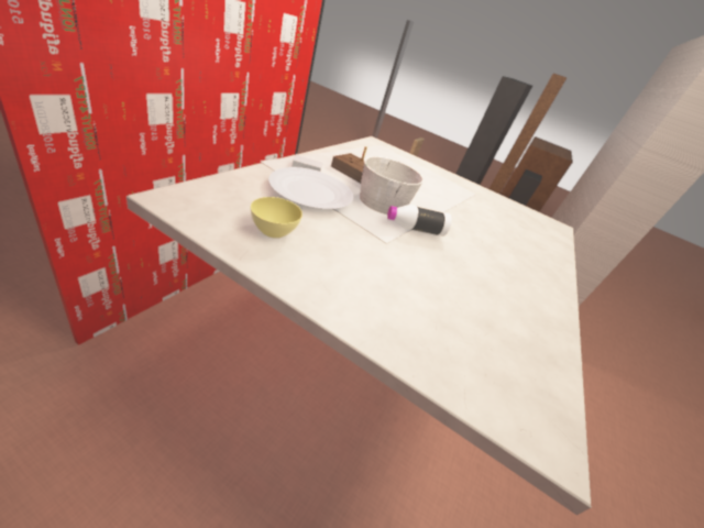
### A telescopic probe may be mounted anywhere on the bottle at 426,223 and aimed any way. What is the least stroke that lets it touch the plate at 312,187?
~3.3 inches.

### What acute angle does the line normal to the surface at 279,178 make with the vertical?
~16°.

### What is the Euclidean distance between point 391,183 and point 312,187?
~7.3 inches.

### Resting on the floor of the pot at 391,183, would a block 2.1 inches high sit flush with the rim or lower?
Yep.

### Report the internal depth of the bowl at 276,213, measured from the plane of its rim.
~1.7 inches.

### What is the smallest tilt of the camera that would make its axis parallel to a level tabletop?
~35°.

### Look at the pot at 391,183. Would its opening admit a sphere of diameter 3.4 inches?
Yep.

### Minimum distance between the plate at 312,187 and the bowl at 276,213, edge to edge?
~2.3 inches.

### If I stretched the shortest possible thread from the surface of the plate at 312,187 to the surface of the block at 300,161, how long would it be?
~0.7 inches.

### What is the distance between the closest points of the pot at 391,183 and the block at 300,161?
~4.5 inches.

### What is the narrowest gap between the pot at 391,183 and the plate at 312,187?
~0.9 inches.

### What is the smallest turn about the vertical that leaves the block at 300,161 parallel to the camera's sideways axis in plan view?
~3°.

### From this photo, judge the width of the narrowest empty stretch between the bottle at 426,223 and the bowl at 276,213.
~8.3 inches.

